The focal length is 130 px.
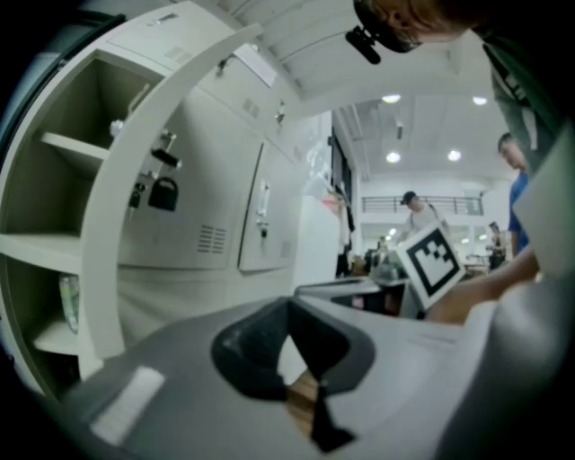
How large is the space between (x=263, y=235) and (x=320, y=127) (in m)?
2.42

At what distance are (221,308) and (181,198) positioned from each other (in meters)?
0.29

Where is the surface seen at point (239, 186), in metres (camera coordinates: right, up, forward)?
(-0.132, 0.120, 0.344)

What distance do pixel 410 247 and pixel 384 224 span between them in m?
6.94

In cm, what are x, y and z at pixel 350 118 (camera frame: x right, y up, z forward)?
(194.4, 349.3, 322.9)

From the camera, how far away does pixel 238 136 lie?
1.062 feet

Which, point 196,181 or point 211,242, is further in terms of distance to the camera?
point 211,242

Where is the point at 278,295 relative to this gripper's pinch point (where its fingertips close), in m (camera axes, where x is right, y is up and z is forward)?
(-0.047, -0.200, 0.388)

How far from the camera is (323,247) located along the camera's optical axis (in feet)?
2.40

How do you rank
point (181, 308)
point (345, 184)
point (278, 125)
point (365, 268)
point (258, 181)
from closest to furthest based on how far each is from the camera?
point (181, 308) → point (258, 181) → point (278, 125) → point (365, 268) → point (345, 184)

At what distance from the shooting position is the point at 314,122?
175.3 cm

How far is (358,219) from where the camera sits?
18.649 feet

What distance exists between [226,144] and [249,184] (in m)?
0.13

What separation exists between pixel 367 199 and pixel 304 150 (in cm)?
680.1

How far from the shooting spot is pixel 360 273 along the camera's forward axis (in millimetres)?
4112

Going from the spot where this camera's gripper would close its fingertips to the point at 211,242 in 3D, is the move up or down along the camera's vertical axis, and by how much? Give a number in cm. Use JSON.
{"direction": "up", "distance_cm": 2.7}

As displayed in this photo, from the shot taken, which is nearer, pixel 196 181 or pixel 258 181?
pixel 196 181

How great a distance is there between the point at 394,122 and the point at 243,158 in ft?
18.76

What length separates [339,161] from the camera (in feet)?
14.05

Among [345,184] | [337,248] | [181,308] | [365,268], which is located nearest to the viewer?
[181,308]

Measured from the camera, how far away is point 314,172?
35.83 inches

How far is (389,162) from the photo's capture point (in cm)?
492.6

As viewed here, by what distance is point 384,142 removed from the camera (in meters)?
4.01

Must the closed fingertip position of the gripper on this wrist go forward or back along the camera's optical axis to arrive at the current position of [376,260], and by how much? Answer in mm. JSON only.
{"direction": "forward", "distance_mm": 54}

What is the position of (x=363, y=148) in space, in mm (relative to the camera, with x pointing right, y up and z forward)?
(2921, 3186, 4355)

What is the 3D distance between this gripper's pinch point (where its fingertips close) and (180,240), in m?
0.26

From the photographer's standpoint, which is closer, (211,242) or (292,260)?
(211,242)
